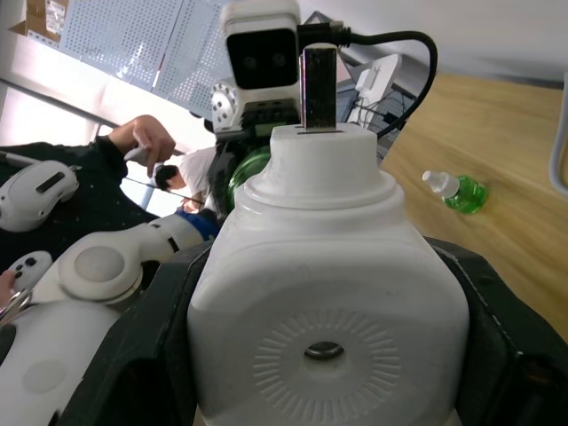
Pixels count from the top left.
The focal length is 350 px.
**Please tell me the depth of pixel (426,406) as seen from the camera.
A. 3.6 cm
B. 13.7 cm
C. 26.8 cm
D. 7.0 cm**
D.

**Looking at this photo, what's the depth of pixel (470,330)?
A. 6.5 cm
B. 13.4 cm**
A.

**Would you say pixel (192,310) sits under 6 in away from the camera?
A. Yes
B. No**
A.

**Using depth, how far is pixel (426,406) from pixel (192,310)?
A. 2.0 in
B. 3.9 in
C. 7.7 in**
A.

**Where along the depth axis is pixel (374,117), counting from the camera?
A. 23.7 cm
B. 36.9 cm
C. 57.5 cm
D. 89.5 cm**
D.

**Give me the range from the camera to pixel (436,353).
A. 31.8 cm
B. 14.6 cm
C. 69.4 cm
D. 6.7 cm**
D.

